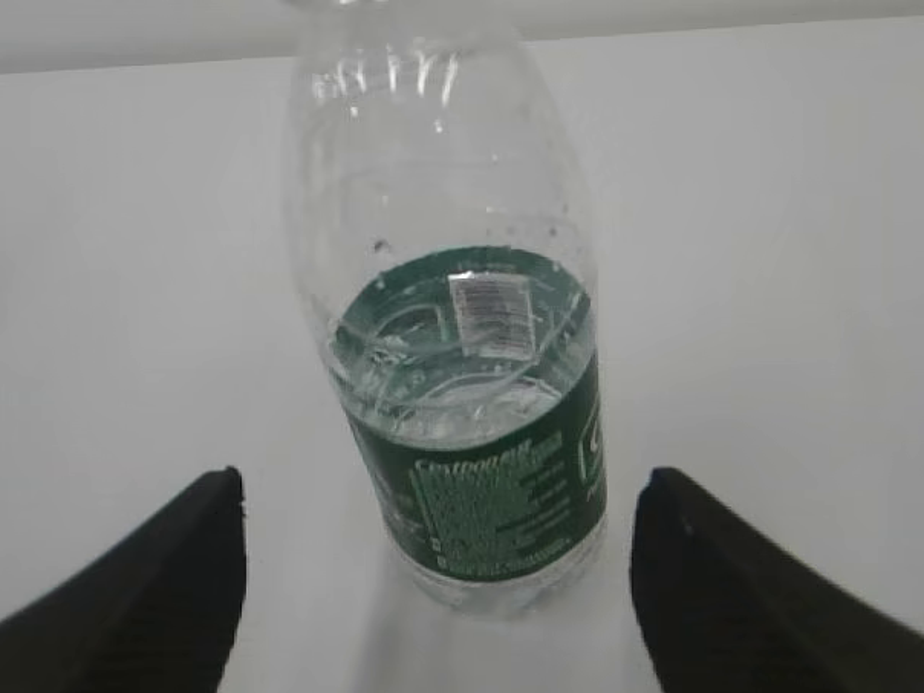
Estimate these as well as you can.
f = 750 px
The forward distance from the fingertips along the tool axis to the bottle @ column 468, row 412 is 2.6cm.
